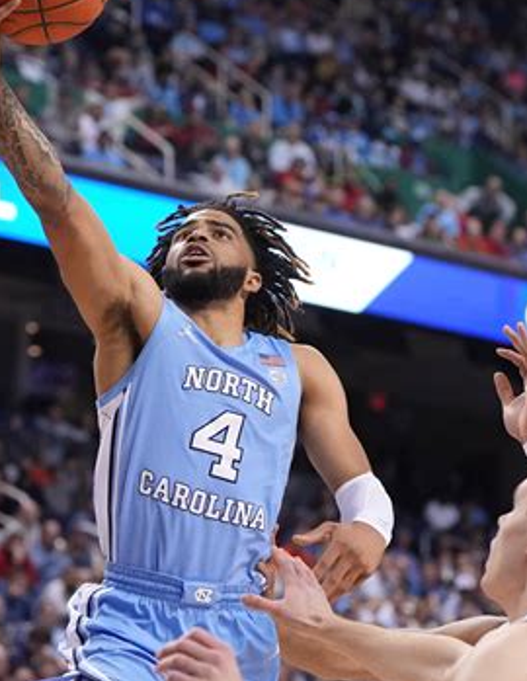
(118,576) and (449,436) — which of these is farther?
(449,436)

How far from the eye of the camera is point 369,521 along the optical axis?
19.0ft

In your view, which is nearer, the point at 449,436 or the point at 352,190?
the point at 352,190

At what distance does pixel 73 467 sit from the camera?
63.1 feet

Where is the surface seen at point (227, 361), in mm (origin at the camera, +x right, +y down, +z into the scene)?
(-100, 59, 5777)

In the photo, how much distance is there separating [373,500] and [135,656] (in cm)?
92

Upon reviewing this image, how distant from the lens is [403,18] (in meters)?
27.9

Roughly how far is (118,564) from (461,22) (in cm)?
2379

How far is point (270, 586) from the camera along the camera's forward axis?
5.50 meters

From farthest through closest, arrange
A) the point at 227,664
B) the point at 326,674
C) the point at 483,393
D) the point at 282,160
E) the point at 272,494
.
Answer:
the point at 483,393 → the point at 282,160 → the point at 272,494 → the point at 326,674 → the point at 227,664

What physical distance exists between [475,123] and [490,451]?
4.03 metres

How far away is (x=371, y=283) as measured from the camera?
64.0ft

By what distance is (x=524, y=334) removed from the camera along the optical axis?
5.80m

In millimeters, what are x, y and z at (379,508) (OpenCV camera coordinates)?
(326, 471, 5853)

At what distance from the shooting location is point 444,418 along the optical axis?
82.5ft

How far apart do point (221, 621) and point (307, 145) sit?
1610cm

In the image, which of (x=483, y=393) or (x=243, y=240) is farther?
(x=483, y=393)

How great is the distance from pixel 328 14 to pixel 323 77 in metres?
2.49

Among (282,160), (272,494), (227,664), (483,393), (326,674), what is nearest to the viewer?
(227,664)

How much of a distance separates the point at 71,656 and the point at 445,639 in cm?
141

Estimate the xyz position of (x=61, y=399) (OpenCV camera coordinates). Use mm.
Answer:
(-2171, 629, 22420)

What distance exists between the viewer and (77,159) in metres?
18.2

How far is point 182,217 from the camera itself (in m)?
6.24
